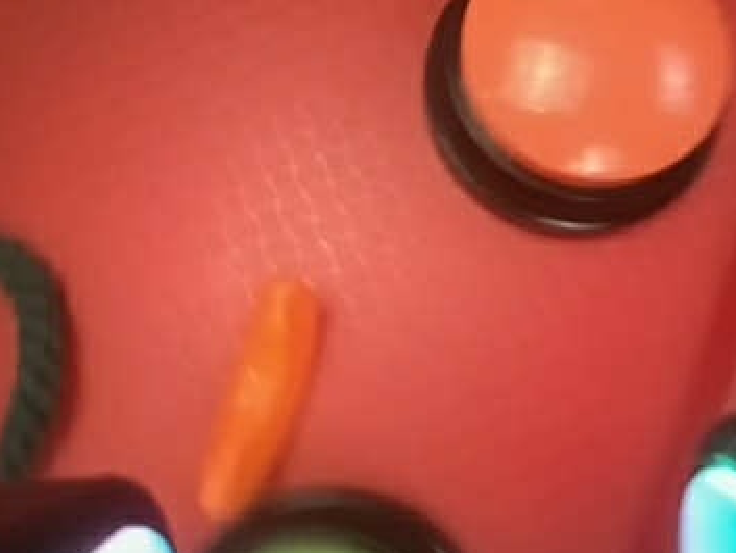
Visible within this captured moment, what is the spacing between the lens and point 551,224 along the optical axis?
191 mm

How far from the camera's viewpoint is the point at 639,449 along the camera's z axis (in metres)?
0.191

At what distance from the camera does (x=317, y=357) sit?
0.662 feet

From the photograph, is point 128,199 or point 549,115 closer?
point 549,115

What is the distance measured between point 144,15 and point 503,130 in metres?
0.123

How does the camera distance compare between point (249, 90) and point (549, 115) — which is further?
point (249, 90)

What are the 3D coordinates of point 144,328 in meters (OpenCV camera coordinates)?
(-0.065, 0.015, 0.207)

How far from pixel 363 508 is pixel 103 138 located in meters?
0.134

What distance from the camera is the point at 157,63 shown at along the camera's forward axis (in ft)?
0.711

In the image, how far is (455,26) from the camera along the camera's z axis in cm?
17.9

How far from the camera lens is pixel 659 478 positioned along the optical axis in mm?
189

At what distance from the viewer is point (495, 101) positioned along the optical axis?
0.559 ft

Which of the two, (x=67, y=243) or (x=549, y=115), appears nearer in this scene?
(x=549, y=115)

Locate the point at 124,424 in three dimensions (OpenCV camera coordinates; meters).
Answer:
(-0.071, 0.043, 0.205)

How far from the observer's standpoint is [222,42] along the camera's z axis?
216 millimetres

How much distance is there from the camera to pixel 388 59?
0.210m

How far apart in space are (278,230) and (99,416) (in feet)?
0.245

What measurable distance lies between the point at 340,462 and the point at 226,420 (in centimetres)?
3.5

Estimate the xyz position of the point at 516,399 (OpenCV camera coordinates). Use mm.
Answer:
(42, 35, 195)

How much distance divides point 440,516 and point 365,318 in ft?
0.198

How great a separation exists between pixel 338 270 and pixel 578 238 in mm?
71
